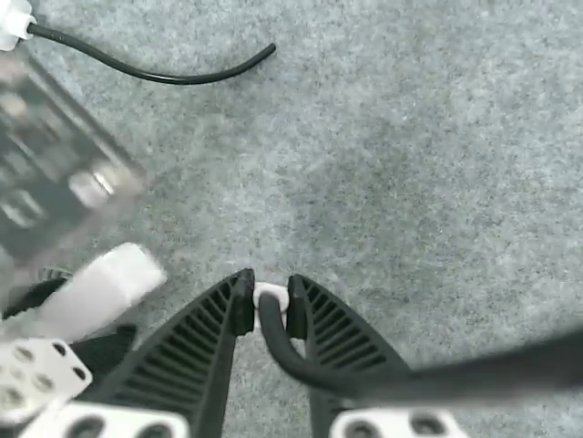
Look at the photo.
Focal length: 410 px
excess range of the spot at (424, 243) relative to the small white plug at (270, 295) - 7.6 cm
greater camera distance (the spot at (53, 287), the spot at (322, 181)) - The spot at (322, 181)
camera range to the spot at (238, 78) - 21.0 cm
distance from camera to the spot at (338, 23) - 21.5 cm
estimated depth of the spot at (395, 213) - 20.3 cm
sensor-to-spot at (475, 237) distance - 20.2 cm
